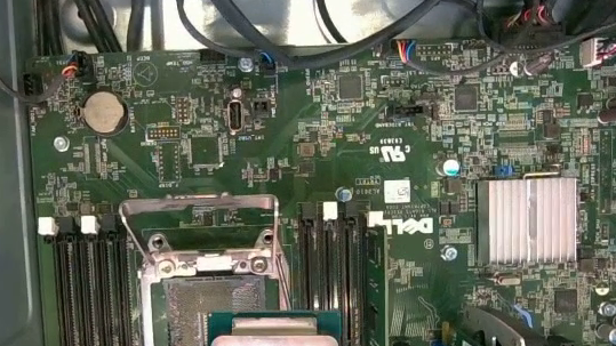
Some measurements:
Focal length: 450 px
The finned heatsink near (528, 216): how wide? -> It measures about 48 mm.
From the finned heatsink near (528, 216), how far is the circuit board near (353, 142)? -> About 95 mm.
